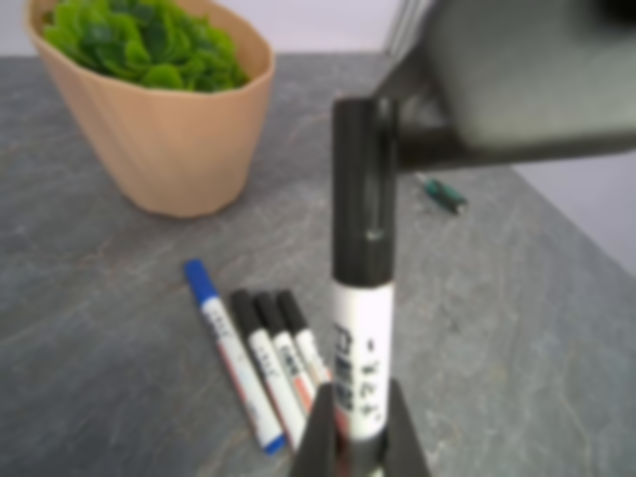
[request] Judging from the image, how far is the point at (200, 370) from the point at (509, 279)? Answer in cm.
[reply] 33.2 centimeters
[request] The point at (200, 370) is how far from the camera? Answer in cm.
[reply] 20.9 centimeters
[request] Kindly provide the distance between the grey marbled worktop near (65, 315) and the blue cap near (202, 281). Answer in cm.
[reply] 8.1 centimeters
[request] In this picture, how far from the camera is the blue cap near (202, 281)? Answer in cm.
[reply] 23.1 centimeters
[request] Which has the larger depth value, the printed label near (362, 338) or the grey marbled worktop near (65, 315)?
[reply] The grey marbled worktop
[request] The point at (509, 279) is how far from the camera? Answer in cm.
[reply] 32.7 centimeters
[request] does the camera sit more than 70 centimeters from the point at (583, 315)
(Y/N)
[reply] N
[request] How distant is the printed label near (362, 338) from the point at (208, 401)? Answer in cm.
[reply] 18.1 centimeters
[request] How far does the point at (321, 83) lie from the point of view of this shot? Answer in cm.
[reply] 46.6 centimeters
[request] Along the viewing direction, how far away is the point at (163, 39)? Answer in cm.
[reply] 19.9 centimeters
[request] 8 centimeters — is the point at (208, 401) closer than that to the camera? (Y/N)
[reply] N
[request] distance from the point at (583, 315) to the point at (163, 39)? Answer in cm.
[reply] 49.0 centimeters
